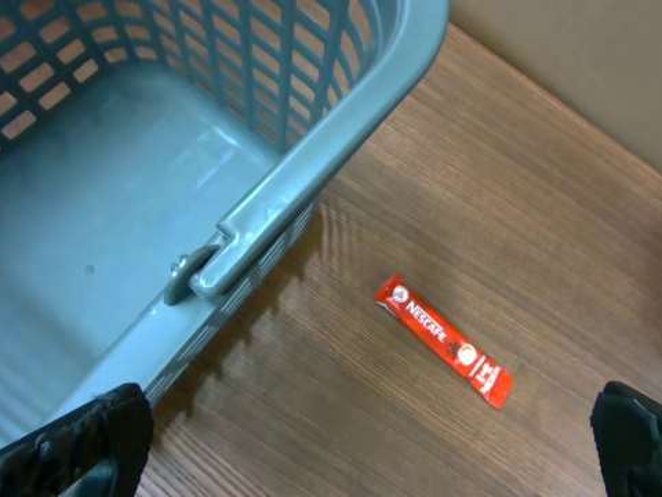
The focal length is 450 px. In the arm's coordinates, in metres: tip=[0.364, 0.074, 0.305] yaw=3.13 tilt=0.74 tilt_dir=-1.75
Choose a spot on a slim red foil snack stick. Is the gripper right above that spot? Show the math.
Slim red foil snack stick: pixel (491, 380)
Where the gripper would land: (316, 382)
Error right in the picture ≈ 0.163 m
Error up in the picture ≈ 0.004 m
Picture right, in the arm's axes = (cos(yaw), sin(yaw)) = (cos(3.13), sin(3.13)) = (-1.000, 0.012)
Picture up, in the arm's axes = (-sin(yaw), cos(yaw)) = (-0.012, -1.000)
Move = error right × picture right + error up × picture up = 0.163 × (-1.000, 0.012) + 0.004 × (-0.012, -1.000) = (-0.163, -0.002) m
New position = tip + move = (0.364, 0.074) + (-0.163, -0.002) = (0.201, 0.072) m
Distance to move = √((-0.163)² + (-0.002)²) = 0.163 m
Lined up (within 0.02 m)? 0.163 ≥ 0.02, so no
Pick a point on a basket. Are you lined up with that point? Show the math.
Basket: pixel (151, 123)
Where the gripper would land: (316, 382)
Error right in the picture ≈ -0.166 m
Error up in the picture ≈ 0.230 m
Picture right, in the arm's axes = (cos(yaw), sin(yaw)) = (cos(3.13), sin(3.13)) = (-1.000, 0.012)
Picture up, in the arm's axes = (-sin(yaw), cos(yaw)) = (-0.012, -1.000)
Move = error right × picture right + error up × picture up = -0.166 × (-1.000, 0.012) + 0.230 × (-0.012, -1.000) = (0.163, -0.232) m
New position = tip + move = (0.364, 0.074) + (0.163, -0.232) = (0.527, -0.158) m
Distance to move = √(0.163² + (-0.232)²) = 0.284 m
Lined up (within 0.02 m)? 0.284 ≥ 0.02, so no
